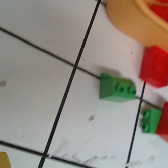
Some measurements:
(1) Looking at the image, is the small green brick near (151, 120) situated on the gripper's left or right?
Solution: Going by the photo, right.
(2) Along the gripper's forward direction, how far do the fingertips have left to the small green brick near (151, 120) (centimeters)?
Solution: It's 13.7 cm.
